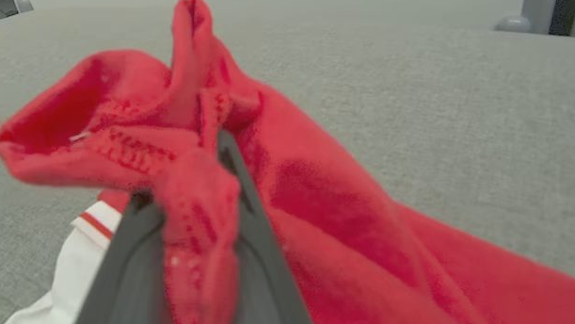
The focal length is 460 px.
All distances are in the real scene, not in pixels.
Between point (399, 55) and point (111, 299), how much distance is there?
11.75 inches

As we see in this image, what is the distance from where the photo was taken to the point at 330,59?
13.00 inches

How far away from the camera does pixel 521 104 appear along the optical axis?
271 mm

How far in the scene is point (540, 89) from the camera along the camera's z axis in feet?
0.934

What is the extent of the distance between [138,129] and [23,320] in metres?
0.126

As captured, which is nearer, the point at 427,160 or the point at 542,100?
the point at 427,160

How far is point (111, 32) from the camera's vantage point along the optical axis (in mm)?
412

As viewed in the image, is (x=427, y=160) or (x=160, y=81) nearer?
(x=160, y=81)

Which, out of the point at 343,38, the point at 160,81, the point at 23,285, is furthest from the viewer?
the point at 343,38

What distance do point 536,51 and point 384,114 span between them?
131 mm

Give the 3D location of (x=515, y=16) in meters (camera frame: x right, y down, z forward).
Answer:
(0.281, -0.184, 0.617)

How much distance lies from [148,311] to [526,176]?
20.2 cm

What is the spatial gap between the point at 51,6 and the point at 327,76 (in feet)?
2.965

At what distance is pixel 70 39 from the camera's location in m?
0.411

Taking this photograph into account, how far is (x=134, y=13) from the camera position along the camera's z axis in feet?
1.519

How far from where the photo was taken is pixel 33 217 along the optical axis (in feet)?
0.713

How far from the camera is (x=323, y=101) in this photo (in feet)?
0.926

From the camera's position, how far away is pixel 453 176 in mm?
227

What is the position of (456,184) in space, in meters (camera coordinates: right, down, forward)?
(0.074, 0.009, 0.223)

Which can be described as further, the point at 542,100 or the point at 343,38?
the point at 343,38

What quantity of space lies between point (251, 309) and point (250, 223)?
0.58 inches

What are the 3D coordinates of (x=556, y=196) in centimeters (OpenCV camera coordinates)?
(11.0, 1.3, 21.4)

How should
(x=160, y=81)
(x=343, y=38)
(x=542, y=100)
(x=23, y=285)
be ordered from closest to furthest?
(x=160, y=81), (x=23, y=285), (x=542, y=100), (x=343, y=38)
